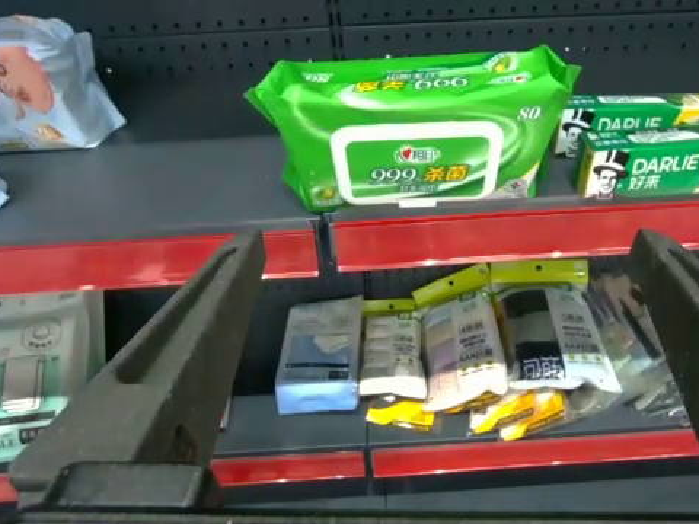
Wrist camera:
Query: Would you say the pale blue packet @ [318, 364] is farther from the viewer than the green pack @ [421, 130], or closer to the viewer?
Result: farther
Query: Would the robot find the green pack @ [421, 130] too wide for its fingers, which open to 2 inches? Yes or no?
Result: yes
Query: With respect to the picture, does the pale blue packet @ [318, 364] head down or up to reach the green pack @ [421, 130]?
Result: up
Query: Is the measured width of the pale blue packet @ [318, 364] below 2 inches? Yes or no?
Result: no
